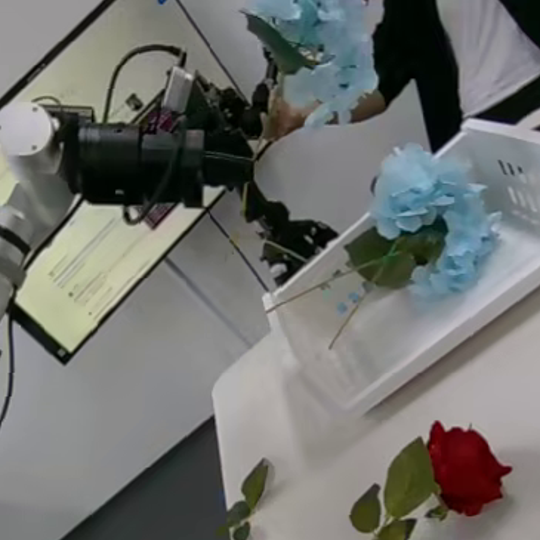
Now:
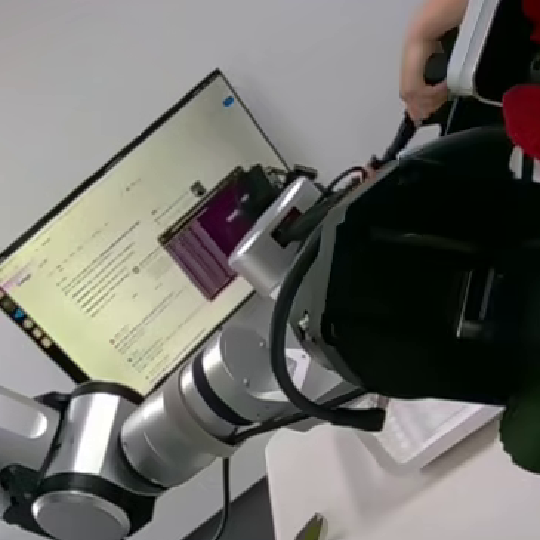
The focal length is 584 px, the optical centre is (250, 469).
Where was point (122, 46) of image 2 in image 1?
out of view
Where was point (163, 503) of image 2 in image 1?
[115, 441]
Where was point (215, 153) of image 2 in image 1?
[151, 61]
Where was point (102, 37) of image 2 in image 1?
out of view
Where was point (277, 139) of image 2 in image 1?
[218, 46]
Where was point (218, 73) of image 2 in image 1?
out of view
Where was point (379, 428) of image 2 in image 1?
moved
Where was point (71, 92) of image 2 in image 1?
out of view
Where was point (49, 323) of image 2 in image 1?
out of view
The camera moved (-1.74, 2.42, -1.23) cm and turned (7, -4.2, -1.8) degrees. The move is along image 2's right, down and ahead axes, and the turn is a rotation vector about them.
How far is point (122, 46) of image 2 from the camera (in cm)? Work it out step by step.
In image 1: out of view, so can't triangulate
Estimated depth ≈ 203.8 cm
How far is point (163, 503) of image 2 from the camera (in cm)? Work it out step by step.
In image 1: (115, 441)
Lens distortion: small
Without the rotation = (115, 441) rotated by (-7, 4.2, 1.8) degrees = (159, 509)
Parallax in y = 509 − 503 = 6 px, too small to triangulate
Estimated depth ≈ 293.7 cm
